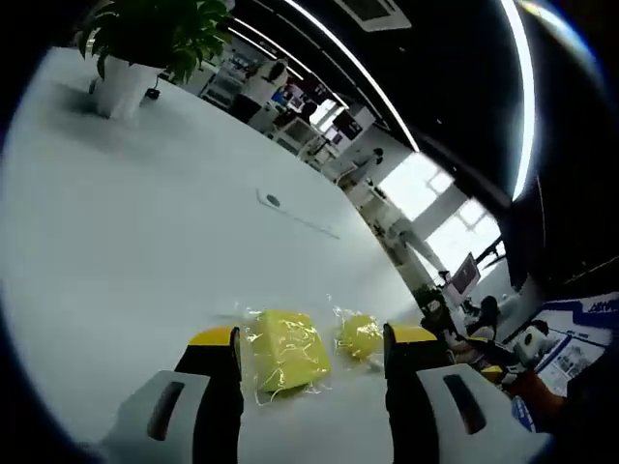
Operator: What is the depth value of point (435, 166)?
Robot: 4.729 metres
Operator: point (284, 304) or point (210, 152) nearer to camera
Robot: Point (284, 304)
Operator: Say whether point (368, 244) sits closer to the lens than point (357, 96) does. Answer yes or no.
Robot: Yes
